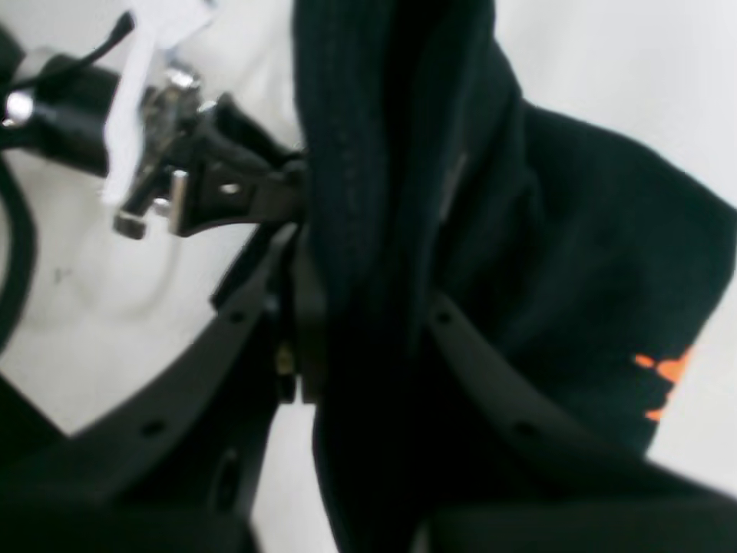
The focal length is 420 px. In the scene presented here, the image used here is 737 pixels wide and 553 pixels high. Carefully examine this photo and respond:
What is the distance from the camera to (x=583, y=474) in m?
0.051

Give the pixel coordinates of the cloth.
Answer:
[578,253]

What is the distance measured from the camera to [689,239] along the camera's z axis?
10.56 inches

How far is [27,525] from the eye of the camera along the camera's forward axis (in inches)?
1.43

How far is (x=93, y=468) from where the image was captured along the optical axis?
4.7 centimetres

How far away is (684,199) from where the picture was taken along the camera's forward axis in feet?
0.891

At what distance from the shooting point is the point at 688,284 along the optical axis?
26.6cm
